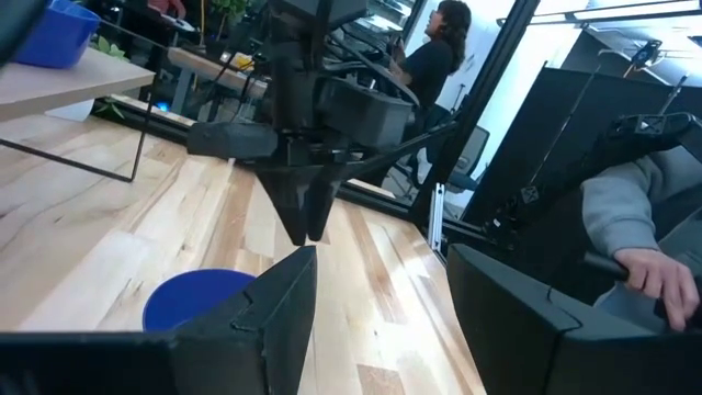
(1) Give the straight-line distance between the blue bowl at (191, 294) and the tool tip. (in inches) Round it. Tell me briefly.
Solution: About 10 in from the blue bowl at (191, 294).
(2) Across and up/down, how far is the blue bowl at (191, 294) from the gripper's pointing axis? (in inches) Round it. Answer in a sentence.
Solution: The gripper should go 6 in to the left and 5 in down.
